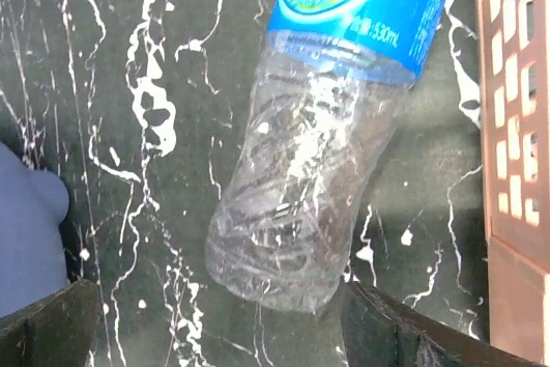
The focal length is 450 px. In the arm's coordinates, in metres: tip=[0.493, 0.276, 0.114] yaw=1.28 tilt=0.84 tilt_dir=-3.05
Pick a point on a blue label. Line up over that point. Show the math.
Blue label: pixel (382, 17)
Where the gripper would land: (252, 272)
Offset right in the image ≈ 0.047 m
Offset up in the image ≈ 0.092 m
Image right, in the arm's axes = (cos(yaw), sin(yaw)) = (cos(1.28), sin(1.28)) = (0.287, 0.958)
Image up, in the arm's axes = (-sin(yaw), cos(yaw)) = (-0.958, 0.287)
Move = offset right * image right + offset up * image up = 0.047 * (0.287, 0.958) + 0.092 * (-0.958, 0.287) = (-0.075, 0.071) m
New position = tip + move = (0.493, 0.276) + (-0.075, 0.071) = (0.418, 0.347) m
Distance to move = sqrt((-0.075)^2 + 0.071^2) = 0.103 m
Lined up before moving (within 0.02 m)? 0.103 >= 0.02, so no
